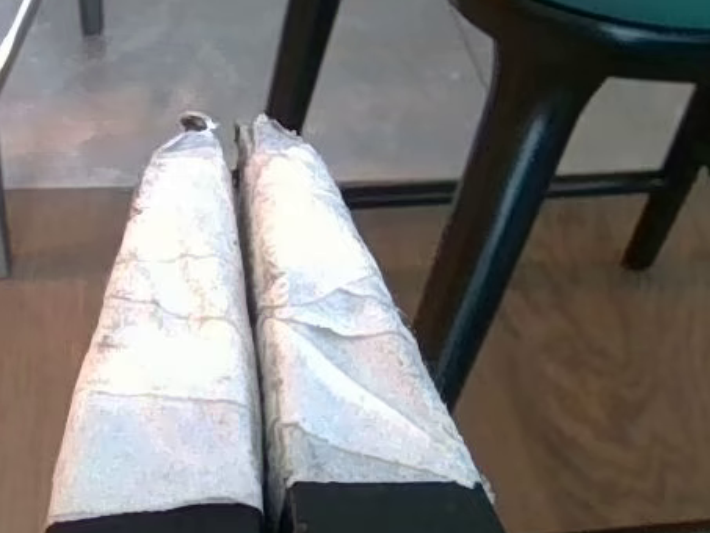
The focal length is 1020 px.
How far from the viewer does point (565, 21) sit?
1.262 ft

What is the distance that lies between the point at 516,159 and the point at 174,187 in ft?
1.187

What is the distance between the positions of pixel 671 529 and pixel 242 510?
26.30 inches

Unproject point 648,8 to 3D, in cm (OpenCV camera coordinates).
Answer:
(9.7, -8.9, 37.0)

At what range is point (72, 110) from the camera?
114.3 centimetres

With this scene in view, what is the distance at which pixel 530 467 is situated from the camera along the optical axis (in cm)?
91.3

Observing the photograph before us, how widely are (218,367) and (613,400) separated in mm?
914

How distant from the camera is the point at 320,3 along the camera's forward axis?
71.3 cm

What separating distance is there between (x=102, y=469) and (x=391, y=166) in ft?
3.508

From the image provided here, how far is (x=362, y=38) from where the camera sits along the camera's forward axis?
1307 millimetres

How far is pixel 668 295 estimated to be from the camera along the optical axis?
1068mm

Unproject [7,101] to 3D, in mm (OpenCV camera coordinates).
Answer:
(-408, -195, 1139)

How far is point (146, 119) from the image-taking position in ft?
3.769

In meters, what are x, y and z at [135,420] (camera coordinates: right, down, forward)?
(-0.019, 0.013, 0.087)

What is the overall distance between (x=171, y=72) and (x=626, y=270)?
55.3 centimetres

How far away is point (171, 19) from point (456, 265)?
887 mm

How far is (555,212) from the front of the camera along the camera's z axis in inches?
44.60

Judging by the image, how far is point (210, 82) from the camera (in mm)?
1212
